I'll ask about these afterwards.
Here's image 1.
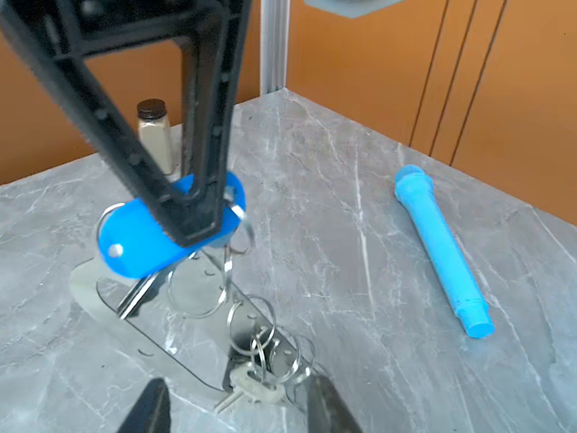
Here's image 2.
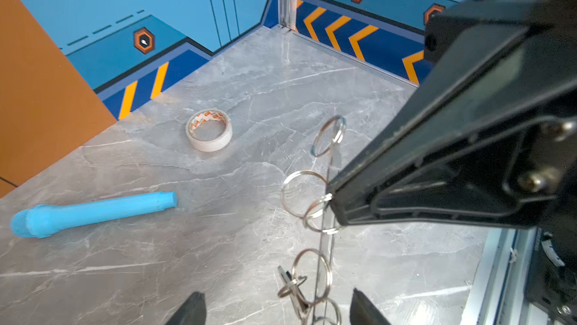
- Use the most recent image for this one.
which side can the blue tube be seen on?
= left
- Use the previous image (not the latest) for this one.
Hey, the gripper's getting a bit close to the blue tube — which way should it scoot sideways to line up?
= right
